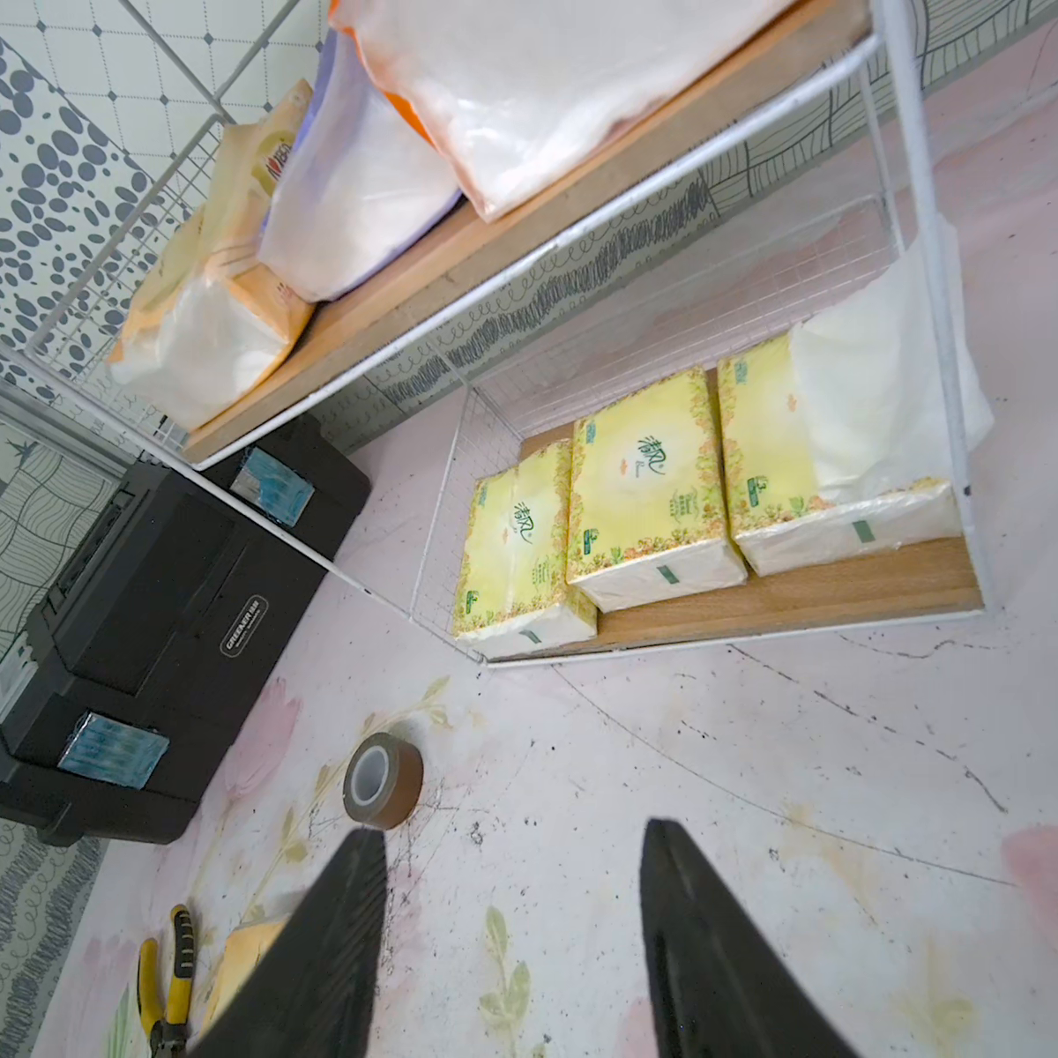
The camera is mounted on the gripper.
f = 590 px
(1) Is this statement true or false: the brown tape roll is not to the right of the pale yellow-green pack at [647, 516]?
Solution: true
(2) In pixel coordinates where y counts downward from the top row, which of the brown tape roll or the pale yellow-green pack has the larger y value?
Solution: the brown tape roll
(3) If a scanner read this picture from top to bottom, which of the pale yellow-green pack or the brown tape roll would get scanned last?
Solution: the brown tape roll
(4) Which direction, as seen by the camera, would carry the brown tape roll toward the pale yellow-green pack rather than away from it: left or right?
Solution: right
